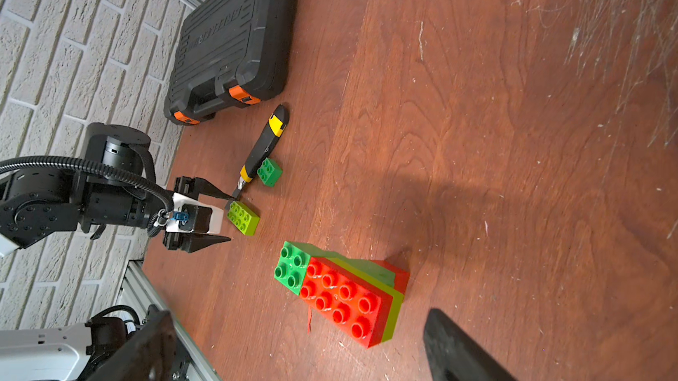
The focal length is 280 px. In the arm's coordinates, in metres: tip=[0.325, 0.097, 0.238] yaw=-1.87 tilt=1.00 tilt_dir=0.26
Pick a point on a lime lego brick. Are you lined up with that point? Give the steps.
Lime lego brick: pixel (241, 215)
Where the gripper would land if lowered vertically: (456, 291)
Offset right in the picture ≈ -0.311 m
Offset up in the picture ≈ 0.098 m
Picture right, in the arm's axes = (cos(yaw), sin(yaw)) = (cos(-1.87), sin(-1.87)) = (-0.295, -0.956)
Picture up, in the arm's axes = (-sin(yaw), cos(yaw)) = (0.956, -0.295)
Move = offset right × picture right + offset up × picture up = -0.311 × (-0.295, -0.956) + 0.098 × (0.956, -0.295) = (0.185, 0.268) m
New position = tip + move = (0.325, 0.097) + (0.185, 0.268) = (0.510, 0.365) m
Length of the move = √(0.185² + 0.268²) = 0.326 m
Lined up (within 0.02 m)? 0.326 ≥ 0.02, so no
